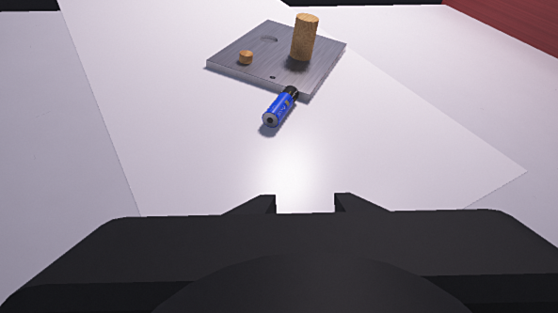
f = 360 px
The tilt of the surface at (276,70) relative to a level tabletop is 0 deg.
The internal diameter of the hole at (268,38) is 3.0 centimetres.
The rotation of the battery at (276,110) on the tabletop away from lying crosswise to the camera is 68 deg.
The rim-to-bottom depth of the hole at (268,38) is 0.5 centimetres.
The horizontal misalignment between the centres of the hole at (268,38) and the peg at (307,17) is 6.8 centimetres.
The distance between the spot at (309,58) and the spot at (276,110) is 16.8 centimetres.
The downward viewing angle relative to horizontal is 41 deg.
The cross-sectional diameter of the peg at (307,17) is 3.4 centimetres.
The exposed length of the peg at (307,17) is 6.1 centimetres.
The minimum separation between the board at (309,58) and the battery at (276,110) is 0.8 centimetres.
